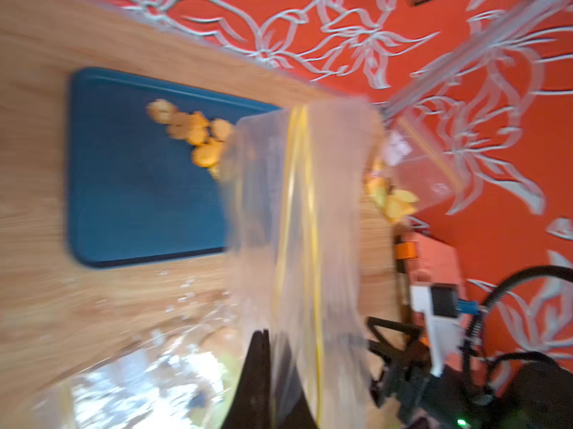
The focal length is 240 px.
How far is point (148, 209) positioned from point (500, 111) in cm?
78.1

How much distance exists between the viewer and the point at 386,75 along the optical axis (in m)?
0.69

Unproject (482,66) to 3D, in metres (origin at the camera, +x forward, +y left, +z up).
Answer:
(0.623, -0.488, 0.348)

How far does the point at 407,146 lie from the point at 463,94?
308 mm

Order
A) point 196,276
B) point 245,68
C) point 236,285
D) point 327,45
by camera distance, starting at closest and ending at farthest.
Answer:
point 196,276
point 236,285
point 245,68
point 327,45

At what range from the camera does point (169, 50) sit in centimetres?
40.8

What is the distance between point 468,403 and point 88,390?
41.8 cm

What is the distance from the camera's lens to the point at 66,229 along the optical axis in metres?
0.27

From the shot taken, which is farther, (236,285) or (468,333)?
(236,285)

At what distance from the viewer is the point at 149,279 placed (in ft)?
1.00

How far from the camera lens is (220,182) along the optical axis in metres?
0.39

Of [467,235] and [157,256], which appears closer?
[157,256]

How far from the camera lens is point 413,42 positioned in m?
0.60

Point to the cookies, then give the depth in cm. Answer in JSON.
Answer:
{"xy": [193, 129], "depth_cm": 36.4}

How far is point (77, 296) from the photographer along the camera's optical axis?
261 mm

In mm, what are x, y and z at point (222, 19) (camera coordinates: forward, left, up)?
(456, 128, 359)

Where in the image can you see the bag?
(297, 241)

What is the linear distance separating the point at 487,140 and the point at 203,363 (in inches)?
29.94

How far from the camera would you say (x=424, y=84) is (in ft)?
2.37
